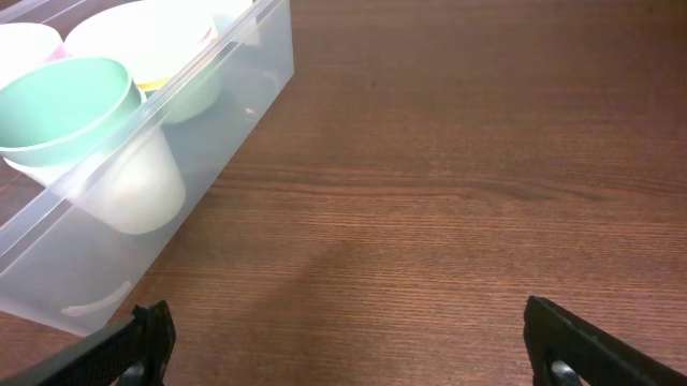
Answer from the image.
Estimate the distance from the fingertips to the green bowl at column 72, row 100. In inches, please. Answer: approximately 8.7 inches
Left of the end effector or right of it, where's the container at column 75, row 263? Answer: left
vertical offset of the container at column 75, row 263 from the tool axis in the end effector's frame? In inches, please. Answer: 1.5 inches down
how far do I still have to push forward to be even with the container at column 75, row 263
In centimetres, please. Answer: approximately 7.5 centimetres
